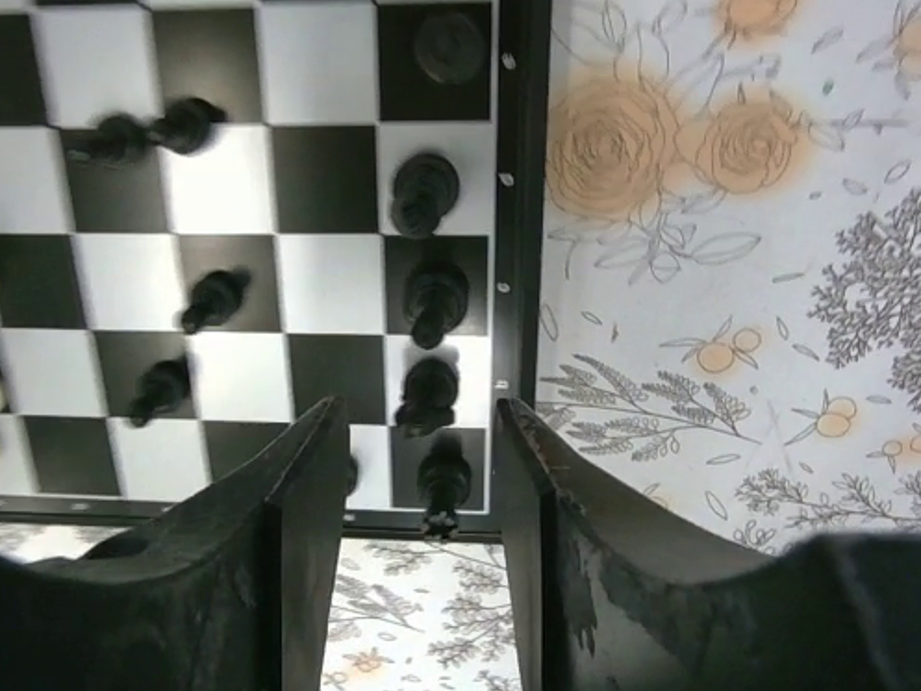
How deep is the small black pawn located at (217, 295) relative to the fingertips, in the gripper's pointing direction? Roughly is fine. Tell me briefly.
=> 66 mm in the pointing direction.
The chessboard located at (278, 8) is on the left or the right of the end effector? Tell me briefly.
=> Left!
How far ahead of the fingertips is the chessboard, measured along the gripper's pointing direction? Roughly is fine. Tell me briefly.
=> 109 mm from the fingertips.
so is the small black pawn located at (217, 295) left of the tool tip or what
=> yes
